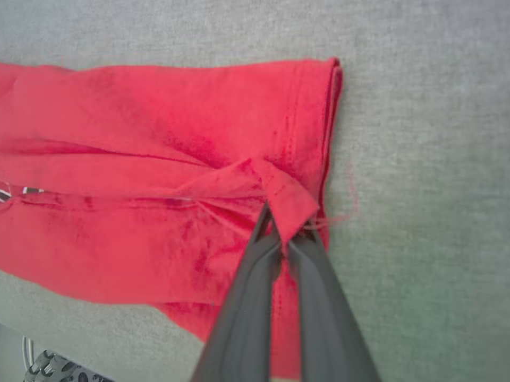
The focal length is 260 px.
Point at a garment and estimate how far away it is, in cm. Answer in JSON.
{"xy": [158, 147], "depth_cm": 13.1}
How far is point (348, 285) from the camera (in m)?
0.107
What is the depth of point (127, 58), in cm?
15.7
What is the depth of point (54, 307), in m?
0.170
